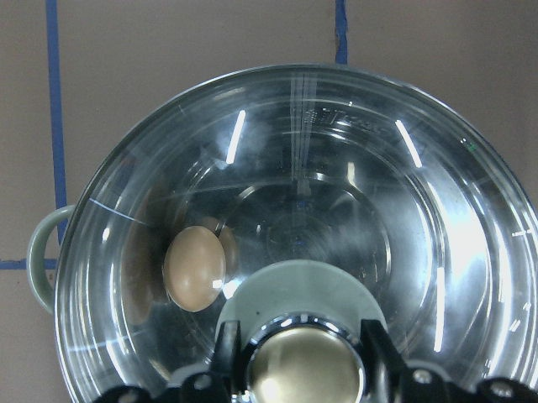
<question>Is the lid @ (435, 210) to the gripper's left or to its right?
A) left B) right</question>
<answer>B</answer>
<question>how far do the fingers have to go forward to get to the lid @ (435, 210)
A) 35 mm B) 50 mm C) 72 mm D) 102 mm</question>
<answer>D</answer>
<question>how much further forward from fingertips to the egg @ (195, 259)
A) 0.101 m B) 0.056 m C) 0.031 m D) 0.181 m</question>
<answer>A</answer>
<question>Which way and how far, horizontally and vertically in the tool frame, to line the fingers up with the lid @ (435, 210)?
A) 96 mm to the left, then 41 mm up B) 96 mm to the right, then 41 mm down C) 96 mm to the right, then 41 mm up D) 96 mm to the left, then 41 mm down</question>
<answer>C</answer>
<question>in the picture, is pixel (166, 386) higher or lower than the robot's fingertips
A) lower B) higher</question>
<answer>A</answer>
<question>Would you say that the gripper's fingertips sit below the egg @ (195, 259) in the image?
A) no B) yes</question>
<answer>B</answer>
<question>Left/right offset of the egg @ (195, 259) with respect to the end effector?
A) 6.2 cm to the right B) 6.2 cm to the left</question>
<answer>B</answer>
